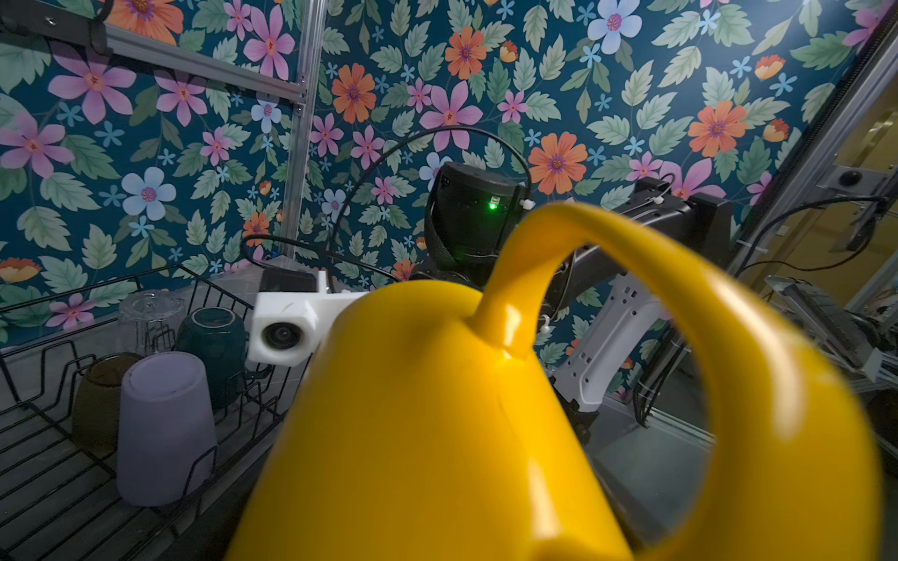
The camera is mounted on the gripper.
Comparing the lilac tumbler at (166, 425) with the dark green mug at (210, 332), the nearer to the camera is the lilac tumbler.
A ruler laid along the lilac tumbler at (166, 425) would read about 148 mm.
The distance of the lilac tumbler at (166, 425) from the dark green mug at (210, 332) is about 120 mm.
